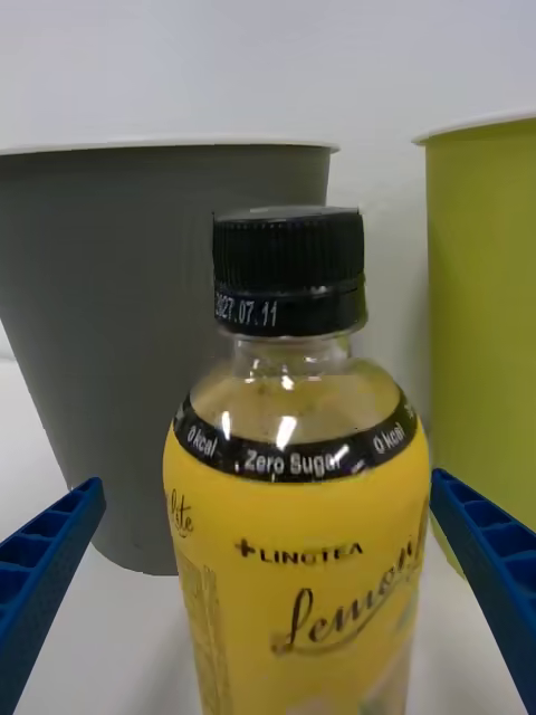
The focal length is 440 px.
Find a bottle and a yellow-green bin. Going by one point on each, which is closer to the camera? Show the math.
Bottle: at (296, 499), depth ≈ 7.7 cm
Yellow-green bin: at (480, 197), depth ≈ 16.3 cm
Comparison: 7.7 < 16.3
Closer to the camera: bottle
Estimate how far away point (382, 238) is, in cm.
33.8
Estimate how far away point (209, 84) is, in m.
0.34
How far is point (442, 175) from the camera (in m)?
0.18
